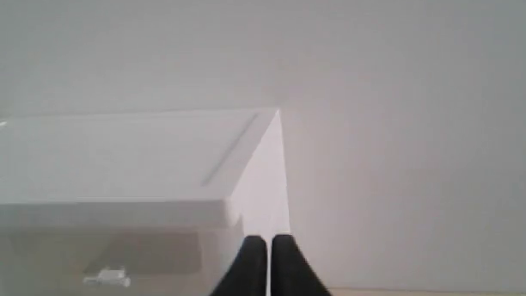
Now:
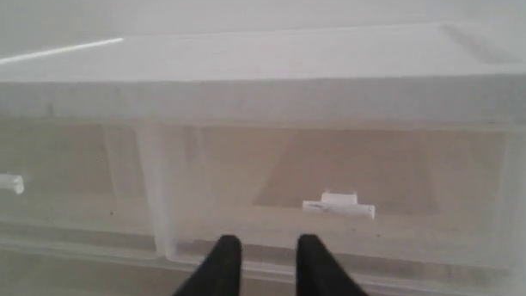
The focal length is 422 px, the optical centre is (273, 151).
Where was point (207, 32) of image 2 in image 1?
[86, 114]
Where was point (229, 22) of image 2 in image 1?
[103, 107]
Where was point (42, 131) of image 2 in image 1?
out of view
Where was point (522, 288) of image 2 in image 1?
out of view
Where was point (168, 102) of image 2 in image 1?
out of view
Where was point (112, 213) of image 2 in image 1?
out of view
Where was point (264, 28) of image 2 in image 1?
[132, 113]
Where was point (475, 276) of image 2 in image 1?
out of view
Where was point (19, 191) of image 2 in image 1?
out of view
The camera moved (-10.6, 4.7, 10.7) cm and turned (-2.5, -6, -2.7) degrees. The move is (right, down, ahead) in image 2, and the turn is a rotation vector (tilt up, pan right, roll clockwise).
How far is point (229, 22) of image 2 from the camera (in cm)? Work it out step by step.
Match in image 1: (103, 107)
Lens distortion: small
With the camera's turn undone = (103, 107) rotated by (2.5, 6, 2.7) degrees = (154, 83)
Shift in x = 154 − 229 = -75 px
Pixels from centre = 154 − 273 = -119 px
Depth = (focal length × move right − pixels from centre × move ahead) / shift = (422 × (-10.6) − (-119) × 10.7) / (-75) = (-4473.2 − (-1273.3)) / (-75) = -3199.9 / (-75) = 42.7 cm
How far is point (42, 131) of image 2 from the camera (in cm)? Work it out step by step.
Match in image 1: out of view, so can't triangulate
Estimated depth ≈ 21.5 cm
